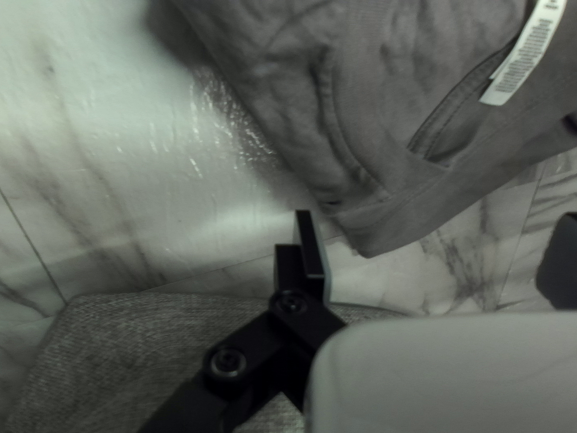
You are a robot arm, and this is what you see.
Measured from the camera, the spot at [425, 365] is 0.073 m away.
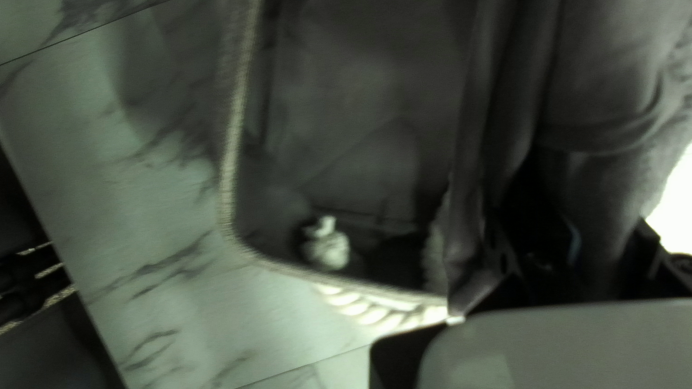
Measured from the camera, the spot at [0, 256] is 0.366 m away.
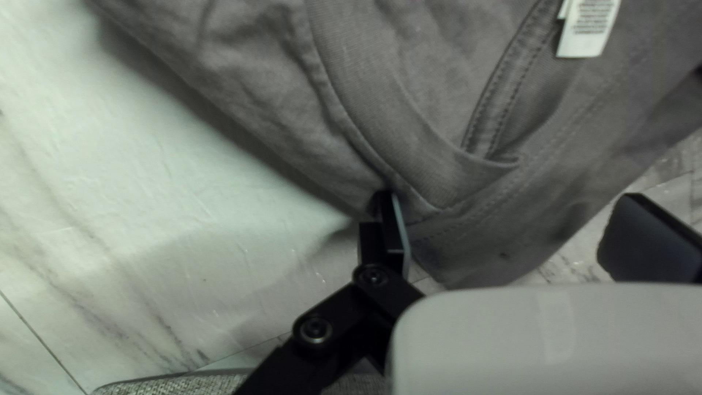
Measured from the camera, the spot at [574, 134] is 0.137 m away.
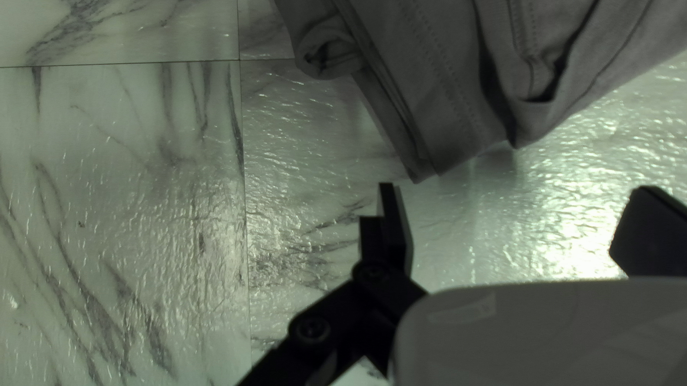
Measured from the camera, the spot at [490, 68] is 0.172 m away.
